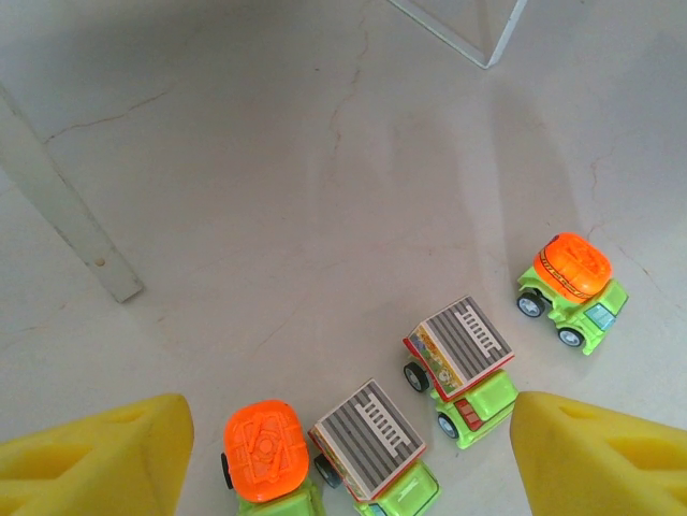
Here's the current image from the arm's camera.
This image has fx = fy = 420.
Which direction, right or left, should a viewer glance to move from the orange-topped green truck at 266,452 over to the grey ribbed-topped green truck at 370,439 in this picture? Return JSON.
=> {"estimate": "right"}
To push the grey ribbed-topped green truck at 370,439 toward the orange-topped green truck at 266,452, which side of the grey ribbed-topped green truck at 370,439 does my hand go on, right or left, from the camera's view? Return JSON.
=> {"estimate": "right"}
